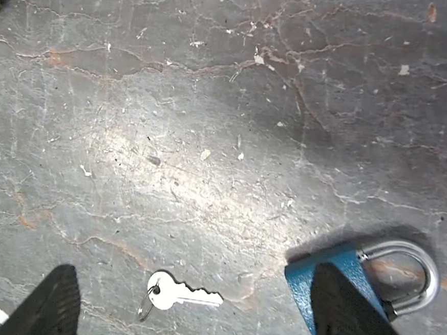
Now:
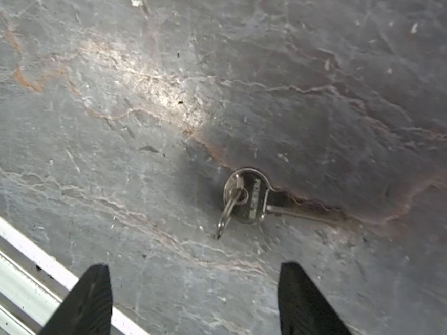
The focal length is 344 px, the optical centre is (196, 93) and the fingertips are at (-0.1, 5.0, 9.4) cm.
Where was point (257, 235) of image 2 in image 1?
[172, 315]
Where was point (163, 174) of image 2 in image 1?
[112, 278]
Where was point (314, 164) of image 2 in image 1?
[197, 265]
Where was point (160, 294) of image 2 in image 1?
out of view
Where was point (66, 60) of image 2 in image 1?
[50, 208]
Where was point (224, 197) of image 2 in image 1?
[149, 291]
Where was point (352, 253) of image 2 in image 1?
[229, 323]
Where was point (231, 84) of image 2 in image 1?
[144, 219]
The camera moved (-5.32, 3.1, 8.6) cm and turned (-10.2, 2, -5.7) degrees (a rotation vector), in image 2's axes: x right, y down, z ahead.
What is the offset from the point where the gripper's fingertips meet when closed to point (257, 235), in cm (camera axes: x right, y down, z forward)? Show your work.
Match in image 1: (172, 315)
Lens distortion: small
Corrected for the turn = (172, 315) rotated by (10.2, -2, 5.7) degrees = (145, 234)
Parallax in x = 145 - 257 = -112 px
Pixels from centre = 145 - 196 = -51 px
Depth = (focal length * move right - pixels from centre * move ahead) / parallax = (344 * (-5.32) - (-51) * 8.6) / (-112) = (-1830.08 - (-438.6)) / (-112) = -1391.48 / (-112) = 12.4 cm
Right of the camera ~ 2.2 cm
Down from the camera ~ 4.8 cm
Offset = (right, down, depth) - fingertips = (2.2, 4.8, 12.4) - (-0.1, 5.0, 9.4) = (2.3, -0.2, 3.0) cm
Would closing now pinch that exact spot? no
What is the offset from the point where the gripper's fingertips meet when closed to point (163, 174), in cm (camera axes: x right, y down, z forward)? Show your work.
Match in image 1: (112, 278)
Lens distortion: small
Corrected for the turn = (112, 278) rotated by (10.2, -2, 5.7) degrees = (92, 198)
Parallax in x = 92 - 163 = -71 px
Pixels from centre = 92 - 196 = -104 px
Depth = (focal length * move right - pixels from centre * move ahead) / parallax = (344 * (-5.32) - (-104) * 8.6) / (-71) = (-1830.08 - (-894.4)) / (-71) = -935.68 / (-71) = 13.2 cm
Right of the camera ~ -1.3 cm
Down from the camera ~ 2.9 cm
Offset = (right, down, depth) - fingertips = (-1.3, 2.9, 13.2) - (-0.1, 5.0, 9.4) = (-1.2, -2.1, 3.8) cm
Would closing now pinch that exact spot? no
